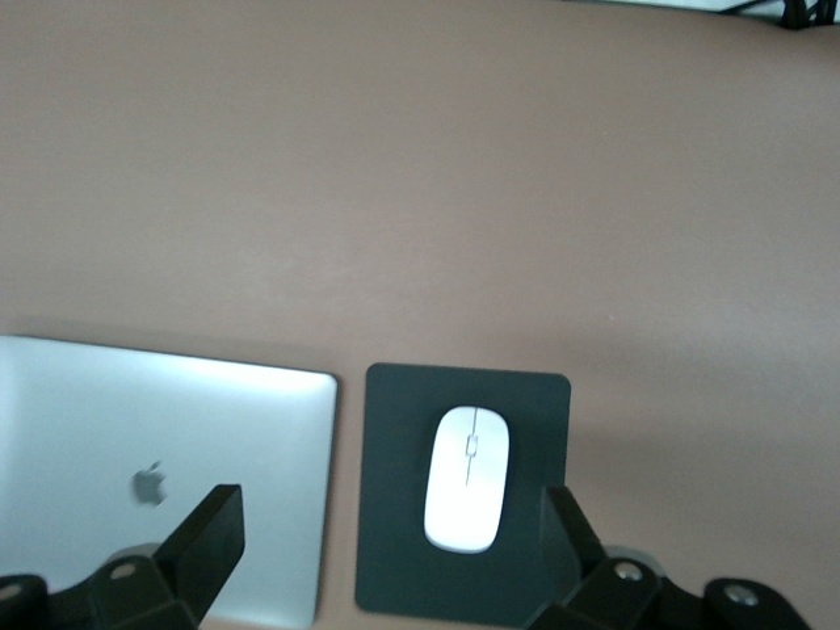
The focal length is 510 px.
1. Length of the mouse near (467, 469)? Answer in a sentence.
Based on the photo, the length of the mouse near (467, 469) is estimated at 11.6 cm.
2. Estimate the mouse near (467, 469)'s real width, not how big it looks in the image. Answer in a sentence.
From the image, the width of the mouse near (467, 469) is estimated at 5.8 cm.
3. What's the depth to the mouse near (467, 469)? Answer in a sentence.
The scene depth at the mouse near (467, 469) is 39.3 cm.
